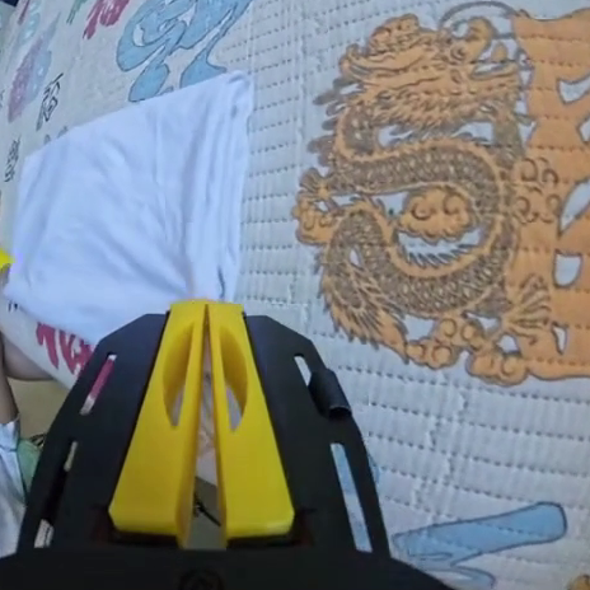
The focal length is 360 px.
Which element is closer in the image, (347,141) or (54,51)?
(347,141)

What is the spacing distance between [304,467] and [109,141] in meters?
0.265

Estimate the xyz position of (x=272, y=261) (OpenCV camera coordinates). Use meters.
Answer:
(-0.011, -0.017, 0.176)

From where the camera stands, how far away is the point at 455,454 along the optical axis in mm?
129

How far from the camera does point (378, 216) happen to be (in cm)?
15.1

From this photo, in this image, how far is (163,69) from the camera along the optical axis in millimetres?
223

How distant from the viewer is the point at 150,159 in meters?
0.214

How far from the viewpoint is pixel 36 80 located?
37.3 centimetres

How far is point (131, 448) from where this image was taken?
64mm

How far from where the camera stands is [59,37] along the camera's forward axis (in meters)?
0.349

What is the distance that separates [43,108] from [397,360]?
479 millimetres

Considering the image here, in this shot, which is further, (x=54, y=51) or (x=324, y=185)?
(x=54, y=51)

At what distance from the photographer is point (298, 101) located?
173 mm

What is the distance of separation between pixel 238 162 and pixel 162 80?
11.0 cm

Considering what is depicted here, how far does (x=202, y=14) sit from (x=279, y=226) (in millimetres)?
181

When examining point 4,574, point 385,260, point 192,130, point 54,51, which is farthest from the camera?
point 54,51

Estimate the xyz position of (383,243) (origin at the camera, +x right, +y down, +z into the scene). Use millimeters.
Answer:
(37, -21, 150)

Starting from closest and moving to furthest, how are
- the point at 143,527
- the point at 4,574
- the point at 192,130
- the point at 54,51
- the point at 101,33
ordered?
the point at 4,574 → the point at 143,527 → the point at 192,130 → the point at 101,33 → the point at 54,51

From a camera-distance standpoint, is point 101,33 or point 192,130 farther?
point 101,33

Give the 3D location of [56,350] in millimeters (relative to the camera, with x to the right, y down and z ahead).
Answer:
(-234, 54, 297)

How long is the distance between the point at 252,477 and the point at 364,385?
0.094m

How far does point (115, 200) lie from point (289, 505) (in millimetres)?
234

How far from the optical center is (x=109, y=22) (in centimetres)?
27.1
